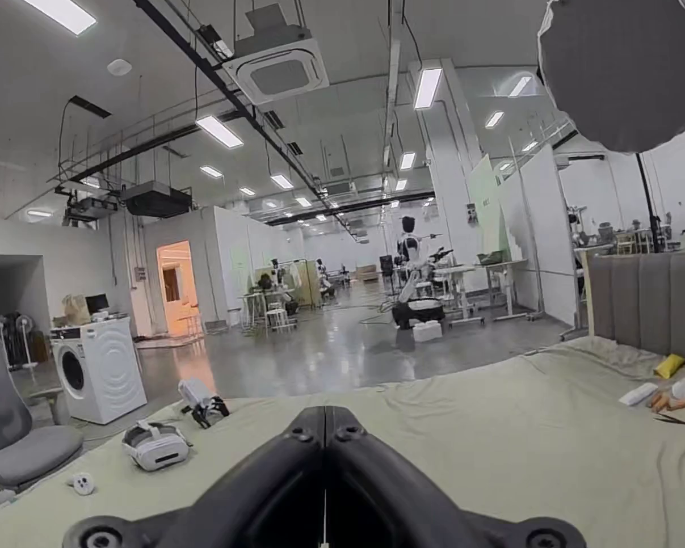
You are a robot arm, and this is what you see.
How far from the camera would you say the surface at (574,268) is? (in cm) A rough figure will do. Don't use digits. two hundred forty-eight centimetres
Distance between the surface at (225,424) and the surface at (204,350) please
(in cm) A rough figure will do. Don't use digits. four hundred forty-three centimetres
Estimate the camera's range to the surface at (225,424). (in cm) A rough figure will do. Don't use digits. one hundred three centimetres
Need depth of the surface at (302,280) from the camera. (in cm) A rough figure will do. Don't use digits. seven hundred twenty-nine centimetres
